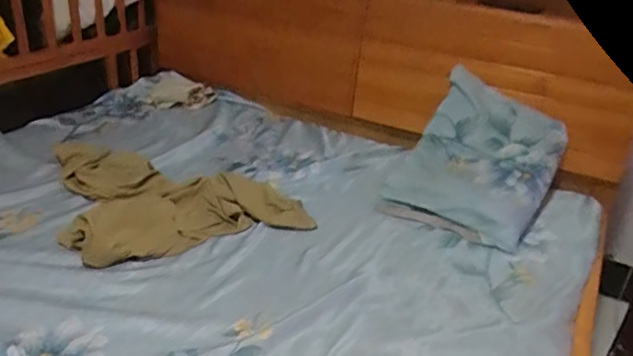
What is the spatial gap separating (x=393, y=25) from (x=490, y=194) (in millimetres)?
527

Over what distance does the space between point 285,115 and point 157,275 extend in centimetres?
83.4

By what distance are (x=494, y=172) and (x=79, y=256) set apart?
0.92 m

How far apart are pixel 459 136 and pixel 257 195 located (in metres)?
0.54

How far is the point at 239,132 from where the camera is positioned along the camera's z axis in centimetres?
166.2

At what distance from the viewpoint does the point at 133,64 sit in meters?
1.97

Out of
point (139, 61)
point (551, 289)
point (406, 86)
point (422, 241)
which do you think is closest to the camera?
point (551, 289)

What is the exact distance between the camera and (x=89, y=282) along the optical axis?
0.97 m

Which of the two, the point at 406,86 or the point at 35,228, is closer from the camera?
the point at 35,228

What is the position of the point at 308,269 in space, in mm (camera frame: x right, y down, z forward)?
(-15, 177, 1066)

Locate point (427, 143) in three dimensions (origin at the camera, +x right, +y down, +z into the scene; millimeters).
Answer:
(281, -87, 1400)

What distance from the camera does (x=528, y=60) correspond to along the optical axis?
1399mm

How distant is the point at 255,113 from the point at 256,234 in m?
0.69

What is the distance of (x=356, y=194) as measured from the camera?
1358 mm

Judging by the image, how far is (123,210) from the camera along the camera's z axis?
3.647 feet

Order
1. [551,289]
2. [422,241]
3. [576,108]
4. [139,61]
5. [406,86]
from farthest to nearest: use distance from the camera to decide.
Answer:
[139,61], [406,86], [576,108], [422,241], [551,289]

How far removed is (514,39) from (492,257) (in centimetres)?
59.3

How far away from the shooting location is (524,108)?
1.39 meters

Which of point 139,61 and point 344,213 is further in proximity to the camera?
point 139,61

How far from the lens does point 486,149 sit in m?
1.39

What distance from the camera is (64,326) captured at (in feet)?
2.88

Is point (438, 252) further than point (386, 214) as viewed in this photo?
No

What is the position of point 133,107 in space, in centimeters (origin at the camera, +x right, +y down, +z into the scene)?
(-56.3, -21.6, 169.4)
